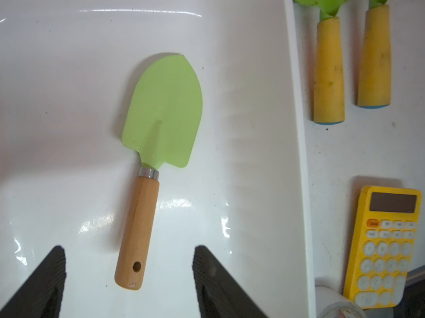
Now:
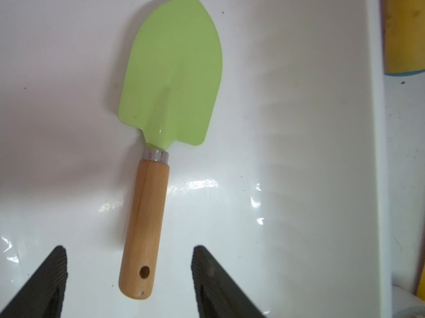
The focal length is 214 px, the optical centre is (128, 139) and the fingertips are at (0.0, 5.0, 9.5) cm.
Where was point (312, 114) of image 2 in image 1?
[263, 149]
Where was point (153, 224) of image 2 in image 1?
[145, 227]
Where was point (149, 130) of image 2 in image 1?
[145, 153]
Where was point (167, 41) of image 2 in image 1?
[162, 86]
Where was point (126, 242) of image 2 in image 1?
[122, 242]
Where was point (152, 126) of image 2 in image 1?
[147, 149]
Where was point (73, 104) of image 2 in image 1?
[85, 128]
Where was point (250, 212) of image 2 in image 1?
[219, 224]
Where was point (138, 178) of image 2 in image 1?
[134, 191]
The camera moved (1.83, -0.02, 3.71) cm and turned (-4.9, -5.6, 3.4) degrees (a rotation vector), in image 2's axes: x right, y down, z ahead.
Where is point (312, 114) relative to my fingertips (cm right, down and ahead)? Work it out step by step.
Match in image 1: (263, 149)
Lens distortion: small
With the camera's turn undone = (263, 149) rotated by (4.9, 5.6, -3.4) degrees = (294, 121)
Parallax in x = 294 - 312 = -18 px
Pixels from centre = 294 - 128 = 166 px
Depth = (focal length * move right - pixels from centre * move ahead) / parallax = (214 * 1.83 - 166 * 3.71) / (-18) = (391.62 - 615.86) / (-18) = -224.24 / (-18) = 12.5 cm
Right of the camera = (x - centre x) * depth / focal length = (312 - 128) * 12.5 / 214 = 10.7 cm
Down from the camera = (y - centre y) * depth / focal length = (114 - 139) * 12.5 / 214 = -1.5 cm
From the fingertips = (right, down, depth) - fingertips = (10.7, -1.5, 12.5) - (0.0, 5.0, 9.5) = (10.7, -6.5, 3.0) cm
If I closed now, would that point be between the fingertips? no
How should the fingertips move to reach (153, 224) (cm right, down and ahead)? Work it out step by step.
Match in image 1: (145, 227)
Lens distortion: small
With the camera's turn undone = (145, 227) rotated by (4.9, 5.6, -3.4) degrees = (170, 206)
Parallax in y = 206 - 224 = -18 px
Pixels from centre = 206 - 139 = 67 px
Depth = (focal length * move down - pixels from centre * move ahead) / parallax = (214 * (-0.02) - 67 * 3.71) / (-18) = (-4.28 - 248.57) / (-18) = -252.85 / (-18) = 14.0 cm
Right of the camera ≈ 1.6 cm
Down from the camera ≈ 5.3 cm
From the fingertips = (right, down, depth) - fingertips = (1.6, 5.3, 14.0) - (0.0, 5.0, 9.5) = (1.6, 0.3, 4.5) cm
If I closed now, would that point be between the fingertips? no
